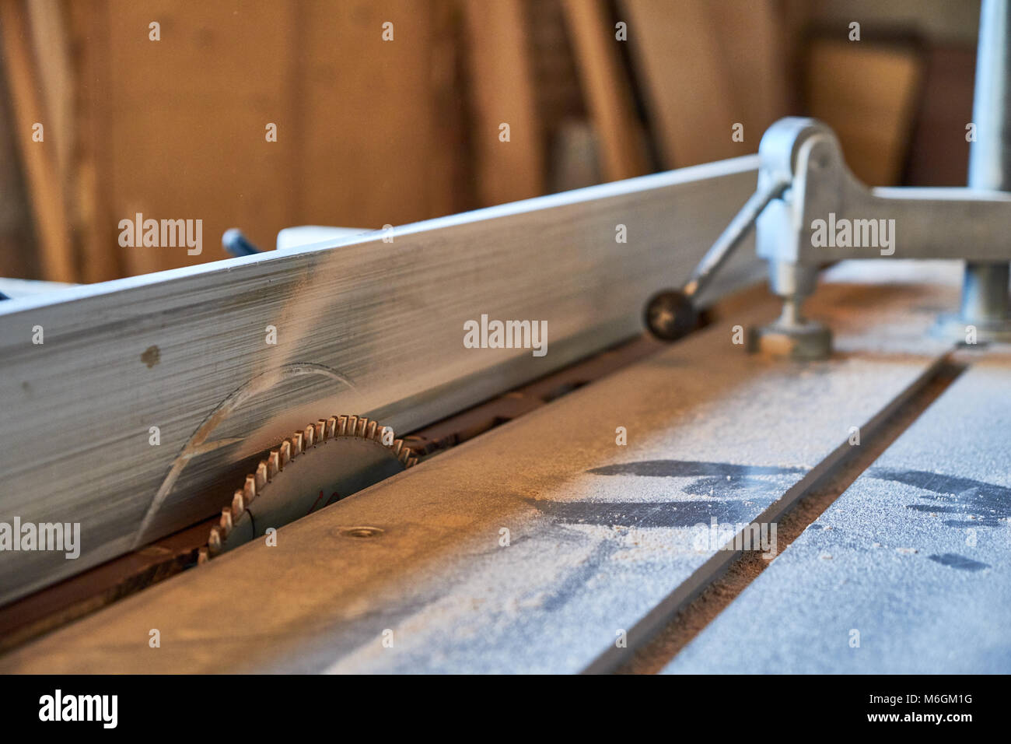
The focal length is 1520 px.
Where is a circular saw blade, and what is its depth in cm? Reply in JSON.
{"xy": [309, 478], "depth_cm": 108.5}
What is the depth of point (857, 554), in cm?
103.9
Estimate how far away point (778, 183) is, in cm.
139.5
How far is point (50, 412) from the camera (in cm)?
96.7
